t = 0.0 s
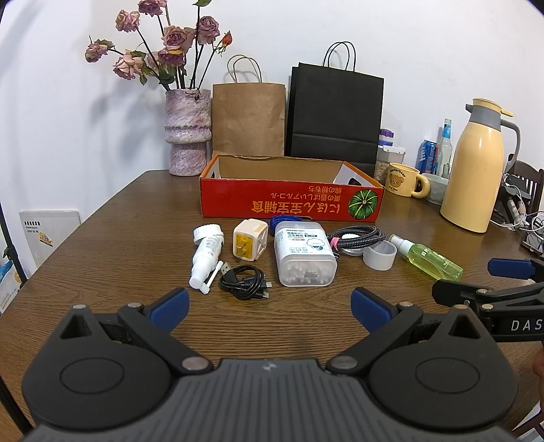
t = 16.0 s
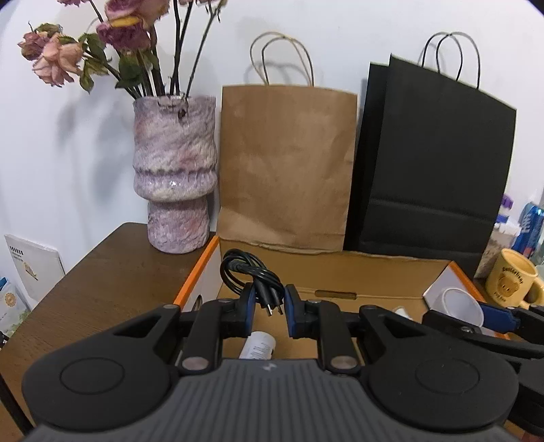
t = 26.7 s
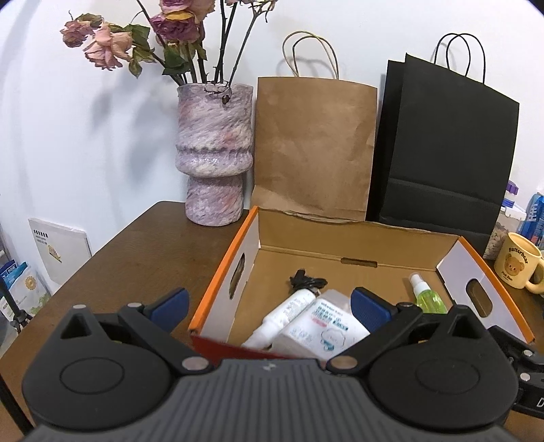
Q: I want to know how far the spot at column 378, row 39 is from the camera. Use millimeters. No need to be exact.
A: 339mm.
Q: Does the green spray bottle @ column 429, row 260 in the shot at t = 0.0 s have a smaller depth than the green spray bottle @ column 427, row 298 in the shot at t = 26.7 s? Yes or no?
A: No.
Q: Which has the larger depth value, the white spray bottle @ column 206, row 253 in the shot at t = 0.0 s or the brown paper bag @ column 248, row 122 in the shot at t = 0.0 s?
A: The brown paper bag.
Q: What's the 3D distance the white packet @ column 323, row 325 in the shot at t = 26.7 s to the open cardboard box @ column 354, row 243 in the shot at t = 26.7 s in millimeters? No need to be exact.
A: 180mm.
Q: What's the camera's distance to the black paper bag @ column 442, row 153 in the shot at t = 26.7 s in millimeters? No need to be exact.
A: 319mm.
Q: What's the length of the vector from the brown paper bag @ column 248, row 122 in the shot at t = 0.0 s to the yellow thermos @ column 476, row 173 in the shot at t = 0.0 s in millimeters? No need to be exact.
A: 596mm.
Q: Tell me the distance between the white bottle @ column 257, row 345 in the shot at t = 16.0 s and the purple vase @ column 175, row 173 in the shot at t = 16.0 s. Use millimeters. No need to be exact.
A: 240mm.
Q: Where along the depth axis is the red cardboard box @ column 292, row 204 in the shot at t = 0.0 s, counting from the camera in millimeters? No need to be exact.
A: 430mm.
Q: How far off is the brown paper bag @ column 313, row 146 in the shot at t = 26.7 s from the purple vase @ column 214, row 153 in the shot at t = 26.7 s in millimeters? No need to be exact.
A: 158mm.
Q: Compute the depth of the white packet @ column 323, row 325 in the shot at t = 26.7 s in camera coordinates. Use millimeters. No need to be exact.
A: 204mm.
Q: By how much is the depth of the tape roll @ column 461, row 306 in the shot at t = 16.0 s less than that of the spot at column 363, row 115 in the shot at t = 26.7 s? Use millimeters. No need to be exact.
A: 126mm.
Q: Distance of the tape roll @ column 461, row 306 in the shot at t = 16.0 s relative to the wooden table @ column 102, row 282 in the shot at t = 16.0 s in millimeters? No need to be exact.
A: 485mm.
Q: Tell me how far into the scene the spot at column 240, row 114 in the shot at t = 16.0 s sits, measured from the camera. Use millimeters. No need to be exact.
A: 352mm.
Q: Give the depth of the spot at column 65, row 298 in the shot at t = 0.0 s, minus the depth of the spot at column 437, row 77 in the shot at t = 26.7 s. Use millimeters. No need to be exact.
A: -57mm.
